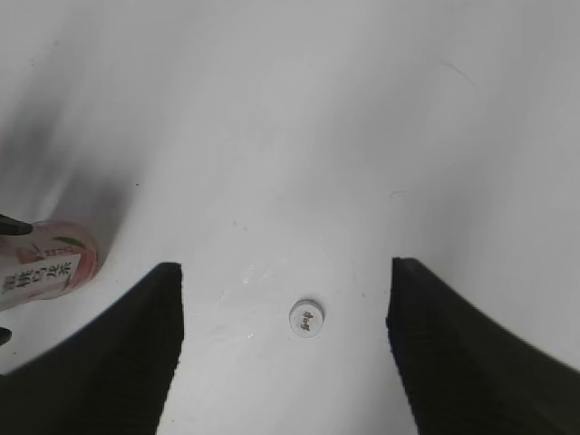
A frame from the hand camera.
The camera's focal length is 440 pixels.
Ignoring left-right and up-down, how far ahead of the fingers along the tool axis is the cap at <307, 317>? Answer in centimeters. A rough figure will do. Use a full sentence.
The forward distance from the fingertips along the tool axis to the cap at <307, 317> is 21 centimeters.
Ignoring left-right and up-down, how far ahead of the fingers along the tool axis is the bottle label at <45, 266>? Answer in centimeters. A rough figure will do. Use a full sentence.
The forward distance from the fingertips along the tool axis to the bottle label at <45, 266> is 18 centimeters.
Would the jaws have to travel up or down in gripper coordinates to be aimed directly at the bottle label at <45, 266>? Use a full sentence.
In the end effector's frame, the vertical direction toward the bottle label at <45, 266> is down.
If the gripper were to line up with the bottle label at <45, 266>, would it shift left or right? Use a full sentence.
To bring the tool in line with the bottle label at <45, 266>, nudge it left.
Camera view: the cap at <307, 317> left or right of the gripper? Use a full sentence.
With the gripper as reference, the cap at <307, 317> sits to the right.
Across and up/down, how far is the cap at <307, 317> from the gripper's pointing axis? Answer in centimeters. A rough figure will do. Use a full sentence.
In the gripper frame, pointing the fingers straight at the cap at <307, 317> calls for a shift of 2 centimeters to the right and 18 centimeters down.
